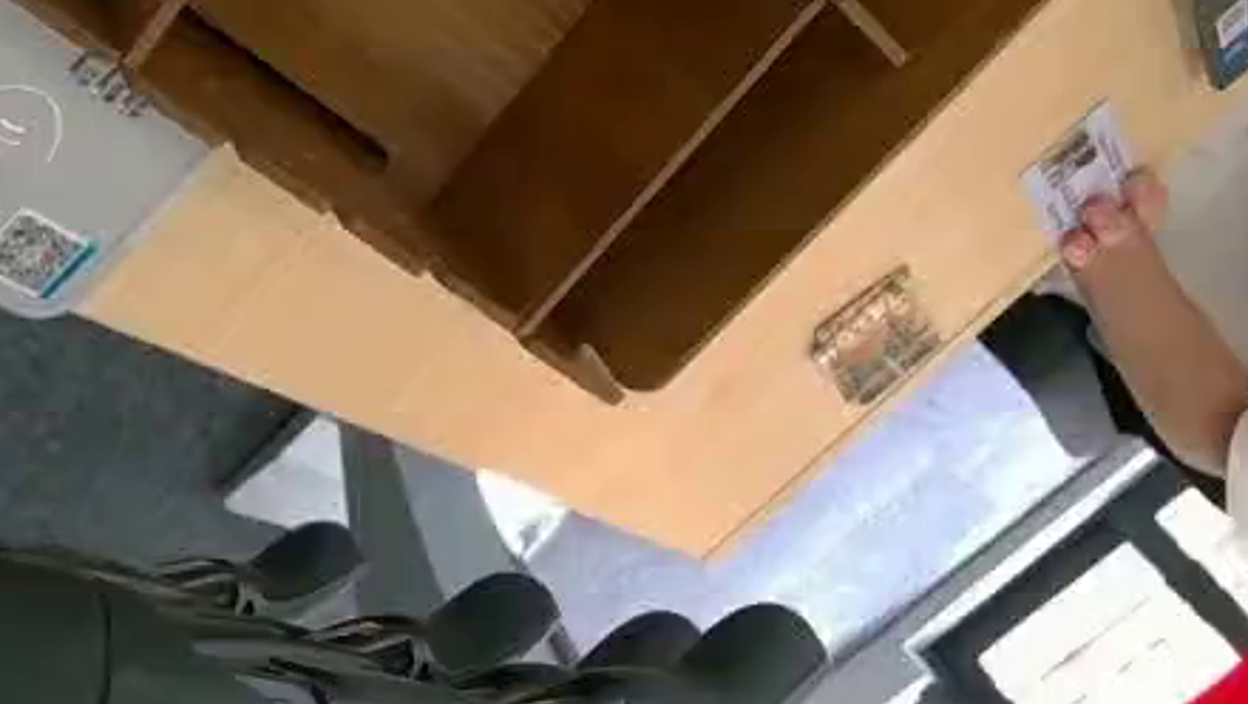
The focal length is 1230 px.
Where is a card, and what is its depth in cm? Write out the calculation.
Location: (1073, 166)
Opposite edges: (1039, 218), (1121, 136)
Size in the image = sqrt((1121 - 1039)^2 + (218 - 136)^2) = 116 px
Real size: about 5.3 cm
Distance from the camera = focal length * real size / size in the image = 1230 * 5.3 / 116 = 56.2 cm
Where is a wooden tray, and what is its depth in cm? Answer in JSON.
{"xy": [486, 7], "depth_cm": 28.7}
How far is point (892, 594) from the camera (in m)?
3.297
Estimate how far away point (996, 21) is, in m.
0.252
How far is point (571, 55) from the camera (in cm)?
29.1
